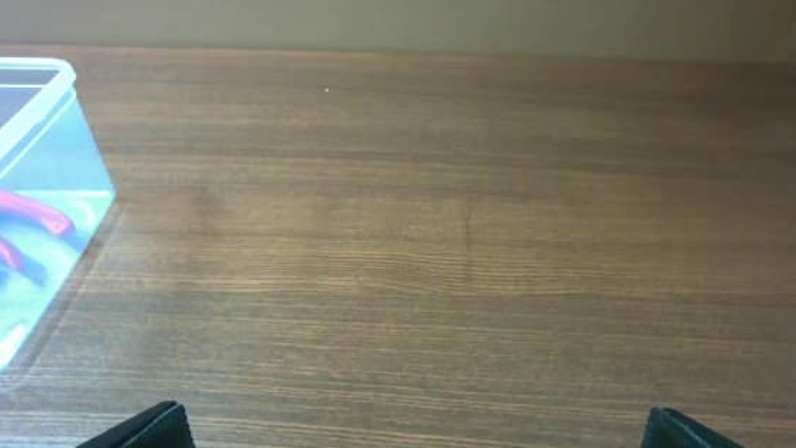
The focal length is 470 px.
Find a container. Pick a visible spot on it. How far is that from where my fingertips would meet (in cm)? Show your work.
Where the fingertips would meet: at (414, 428), depth ~ 9.5 cm
Container: at (89, 151), depth ~ 31.3 cm
Ahead = object depth - fingertip depth = 31.3 - 9.5 = 21.8 cm
Right of the fingertips ~ -22.1 cm
Down from the fingertips ~ -10.6 cm
Total distance = sqrt(ahead**2 + right**2 + down**2) = sqrt(21.8**2 + (-22.1)**2 + (-10.6)**2) = 32.8 cm
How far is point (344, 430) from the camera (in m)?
0.23
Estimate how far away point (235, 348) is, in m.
0.26
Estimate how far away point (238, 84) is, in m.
0.49
